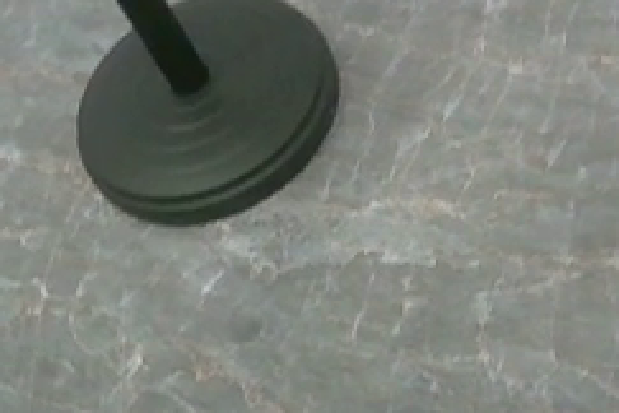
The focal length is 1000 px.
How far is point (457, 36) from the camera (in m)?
0.402
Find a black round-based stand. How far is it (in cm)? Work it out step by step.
Position in the image: (194, 156)
Edge pixels: (95, 179), (323, 38)
Span in the image = √((323 - 95)² + (179 - 38)²) = 268 px
True span ≈ 10.8 cm
Depth = focal length · true span / span in the image = 1000 · 10.8 / 268 = 40.3 cm
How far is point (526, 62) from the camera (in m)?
0.387
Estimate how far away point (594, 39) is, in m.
0.384
